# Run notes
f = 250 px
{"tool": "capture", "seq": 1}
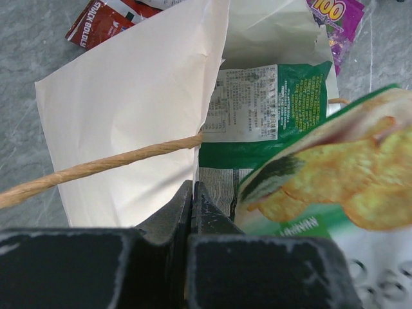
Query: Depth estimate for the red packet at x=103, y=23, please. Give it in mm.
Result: Approx. 349mm.
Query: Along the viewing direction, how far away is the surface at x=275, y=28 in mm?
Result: Approx. 227mm.
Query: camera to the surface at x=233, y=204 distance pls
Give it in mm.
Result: Approx. 268mm.
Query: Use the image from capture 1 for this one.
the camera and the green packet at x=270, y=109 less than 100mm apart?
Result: No.
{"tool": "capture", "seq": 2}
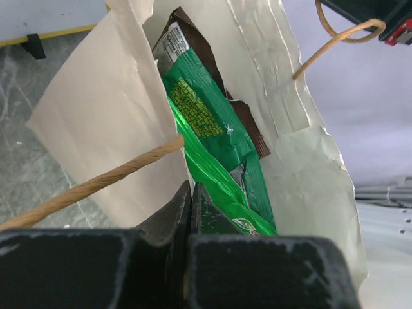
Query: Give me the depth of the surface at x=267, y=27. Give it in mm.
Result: Approx. 241mm.
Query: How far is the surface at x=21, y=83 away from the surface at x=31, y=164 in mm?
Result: Approx. 114mm.
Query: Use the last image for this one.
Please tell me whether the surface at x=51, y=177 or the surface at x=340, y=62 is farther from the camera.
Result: The surface at x=340, y=62.
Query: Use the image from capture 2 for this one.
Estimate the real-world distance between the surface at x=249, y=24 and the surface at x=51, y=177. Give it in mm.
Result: Approx. 323mm.
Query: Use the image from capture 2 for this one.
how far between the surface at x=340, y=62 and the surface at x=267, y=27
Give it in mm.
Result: Approx. 373mm.
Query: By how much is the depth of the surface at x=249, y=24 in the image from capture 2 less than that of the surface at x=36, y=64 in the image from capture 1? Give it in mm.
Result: 127mm.
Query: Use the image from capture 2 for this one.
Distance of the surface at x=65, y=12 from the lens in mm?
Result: Approx. 360mm.
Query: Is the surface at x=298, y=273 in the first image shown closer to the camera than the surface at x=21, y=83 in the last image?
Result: Yes.
